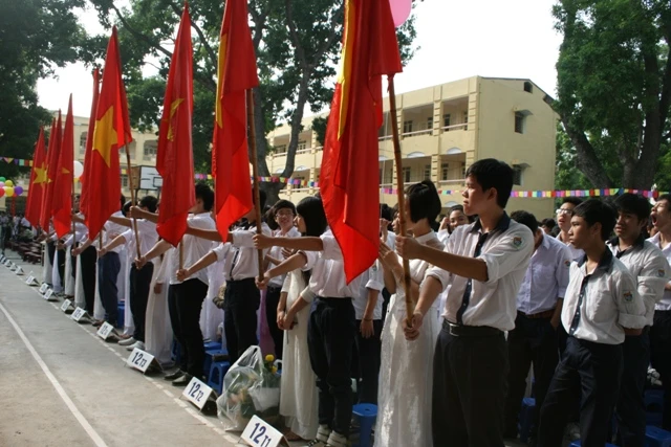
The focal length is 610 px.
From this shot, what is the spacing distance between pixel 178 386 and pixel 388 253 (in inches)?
138

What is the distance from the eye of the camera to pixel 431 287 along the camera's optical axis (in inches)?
128

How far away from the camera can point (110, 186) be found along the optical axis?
6617 mm

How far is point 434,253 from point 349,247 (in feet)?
2.28

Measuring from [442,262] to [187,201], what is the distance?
3.05 meters

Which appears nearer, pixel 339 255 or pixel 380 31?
pixel 380 31

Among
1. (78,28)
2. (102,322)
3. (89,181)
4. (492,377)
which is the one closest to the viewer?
(492,377)

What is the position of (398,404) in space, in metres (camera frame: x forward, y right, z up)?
(3.51, 0.36, -1.04)

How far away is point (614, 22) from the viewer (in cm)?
1362

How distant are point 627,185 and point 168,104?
43.1ft

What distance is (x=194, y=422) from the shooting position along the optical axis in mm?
4945

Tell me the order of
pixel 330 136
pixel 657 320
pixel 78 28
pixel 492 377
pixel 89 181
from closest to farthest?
pixel 492 377 → pixel 330 136 → pixel 657 320 → pixel 89 181 → pixel 78 28

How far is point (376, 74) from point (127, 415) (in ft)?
11.8

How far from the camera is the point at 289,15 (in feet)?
56.6

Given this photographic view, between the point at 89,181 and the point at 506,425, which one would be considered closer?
the point at 506,425

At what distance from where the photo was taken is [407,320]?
122 inches

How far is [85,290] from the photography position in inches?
396

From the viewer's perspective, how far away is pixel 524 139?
2808 centimetres

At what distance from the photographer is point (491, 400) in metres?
2.88

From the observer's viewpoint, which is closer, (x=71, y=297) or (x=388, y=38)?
(x=388, y=38)

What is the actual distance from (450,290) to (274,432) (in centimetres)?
177

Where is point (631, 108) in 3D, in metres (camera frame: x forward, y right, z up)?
(13.96, 6.75, 2.63)

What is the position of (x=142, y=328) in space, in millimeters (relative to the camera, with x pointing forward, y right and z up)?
(7832, -2471, -1340)
